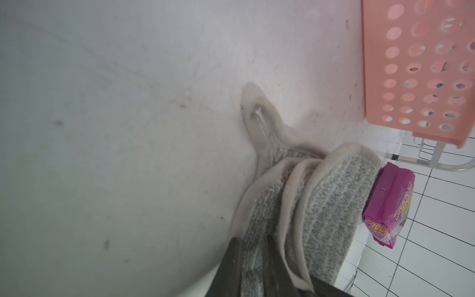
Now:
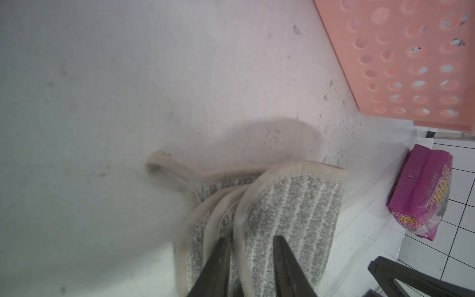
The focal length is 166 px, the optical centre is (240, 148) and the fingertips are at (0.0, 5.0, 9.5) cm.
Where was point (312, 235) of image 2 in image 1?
[348, 217]
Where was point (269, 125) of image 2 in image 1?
[313, 107]
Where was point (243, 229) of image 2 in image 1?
[308, 199]
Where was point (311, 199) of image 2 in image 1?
[357, 181]
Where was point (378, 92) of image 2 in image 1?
[391, 101]
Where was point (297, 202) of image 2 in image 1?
[347, 182]
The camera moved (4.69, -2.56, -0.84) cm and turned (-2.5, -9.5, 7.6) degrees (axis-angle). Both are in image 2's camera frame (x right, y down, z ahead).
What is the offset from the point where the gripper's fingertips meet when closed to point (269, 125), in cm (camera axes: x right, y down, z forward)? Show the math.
In image 1: (313, 107)
Lens distortion: small
Without the rotation = (313, 107) rotated by (2.5, 9.5, -7.6) degrees = (343, 83)
Shift in x = 343 − 269 = 74 px
Pixels from centre = 343 − 240 = 103 px
Depth = (focal length × move right − pixels from centre × move ahead) ÷ shift = (166 × 4.69 − 103 × (-0.84)) ÷ 74 = (778.54 − (-86.52)) ÷ 74 = 865.06 ÷ 74 = 11.7 cm
Right of the camera = (x − centre x) × depth ÷ focal length = (269 − 240) × 11.7 ÷ 166 = 2.0 cm
Down from the camera = (y − centre y) × depth ÷ focal length = (125 − 148) × 11.7 ÷ 166 = -1.6 cm
Offset = (right, down, depth) − fingertips = (2.0, -1.6, 11.7) − (0.0, 5.0, 9.5) = (2.0, -6.6, 2.2) cm
Between the fingers? no
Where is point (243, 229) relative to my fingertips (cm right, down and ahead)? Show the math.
In image 1: (308, 199)
Lens distortion: small
Without the rotation = (308, 199) rotated by (2.5, 9.5, -7.6) degrees = (348, 183)
Shift in x = 348 − 243 = 105 px
Pixels from centre = 348 − 240 = 108 px
Depth = (focal length × move right − pixels from centre × move ahead) ÷ shift = (166 × 4.69 − 108 × (-0.84)) ÷ 105 = (778.54 − (-90.72)) ÷ 105 = 869.26 ÷ 105 = 8.3 cm
Right of the camera ≈ 0.1 cm
Down from the camera ≈ 3.8 cm
Offset = (right, down, depth) − fingertips = (0.1, 3.8, 8.3) − (0.0, 5.0, 9.5) = (0.1, -1.2, -1.2) cm
Between the fingers? maybe
